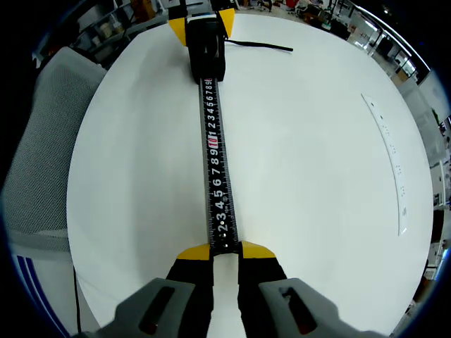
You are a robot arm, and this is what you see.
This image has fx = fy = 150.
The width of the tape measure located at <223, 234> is 2.1 centimetres.
